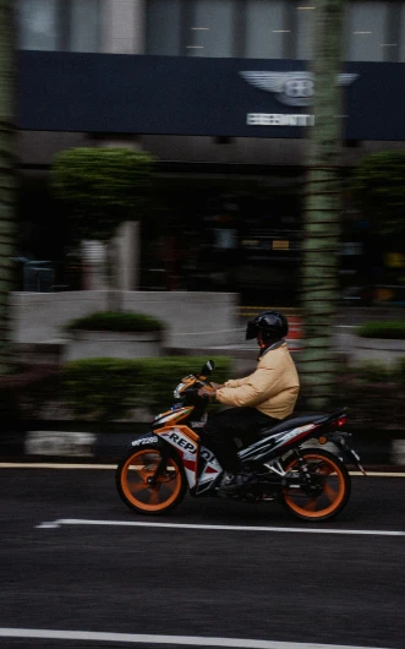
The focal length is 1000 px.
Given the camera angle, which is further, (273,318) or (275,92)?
(275,92)

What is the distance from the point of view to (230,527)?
24.8ft

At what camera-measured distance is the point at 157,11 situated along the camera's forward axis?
20651mm

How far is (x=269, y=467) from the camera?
776 centimetres

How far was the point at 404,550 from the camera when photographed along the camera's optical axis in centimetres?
696

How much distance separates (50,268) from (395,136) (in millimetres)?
7663

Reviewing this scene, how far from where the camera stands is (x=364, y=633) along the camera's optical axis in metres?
5.24

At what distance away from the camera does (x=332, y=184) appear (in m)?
10.7

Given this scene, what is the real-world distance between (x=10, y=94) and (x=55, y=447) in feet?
13.3

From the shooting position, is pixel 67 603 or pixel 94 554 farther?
pixel 94 554

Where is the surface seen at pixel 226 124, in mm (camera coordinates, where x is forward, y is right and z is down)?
(19658, 480, -3939)

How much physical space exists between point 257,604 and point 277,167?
53.3 feet

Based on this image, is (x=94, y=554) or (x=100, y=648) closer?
(x=100, y=648)

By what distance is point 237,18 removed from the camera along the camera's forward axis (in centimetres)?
2076

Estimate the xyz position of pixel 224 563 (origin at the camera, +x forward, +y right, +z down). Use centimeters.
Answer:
(653, 14, 157)

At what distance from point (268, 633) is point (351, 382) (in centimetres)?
563

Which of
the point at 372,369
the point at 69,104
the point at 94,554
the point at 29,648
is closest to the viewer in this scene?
the point at 29,648

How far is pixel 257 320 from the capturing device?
309 inches

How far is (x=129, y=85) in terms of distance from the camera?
19468 millimetres

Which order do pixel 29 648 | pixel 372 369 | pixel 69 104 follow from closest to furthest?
pixel 29 648 < pixel 372 369 < pixel 69 104

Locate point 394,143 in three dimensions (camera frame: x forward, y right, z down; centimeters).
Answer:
(2093, 401, -377)

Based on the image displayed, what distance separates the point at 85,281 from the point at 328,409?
10252 millimetres

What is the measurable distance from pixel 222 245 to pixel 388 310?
3905 millimetres
